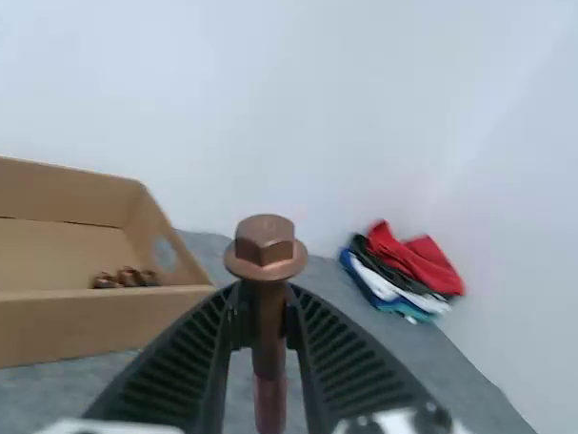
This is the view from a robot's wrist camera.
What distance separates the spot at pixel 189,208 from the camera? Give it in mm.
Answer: 584 mm.
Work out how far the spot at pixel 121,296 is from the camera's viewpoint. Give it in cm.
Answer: 32.4 cm.
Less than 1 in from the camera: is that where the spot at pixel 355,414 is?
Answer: No.
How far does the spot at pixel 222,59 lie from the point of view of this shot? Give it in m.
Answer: 0.490 m.
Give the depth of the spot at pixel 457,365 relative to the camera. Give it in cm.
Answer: 66.7 cm.
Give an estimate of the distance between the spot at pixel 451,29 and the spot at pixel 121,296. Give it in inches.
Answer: 22.2 in.
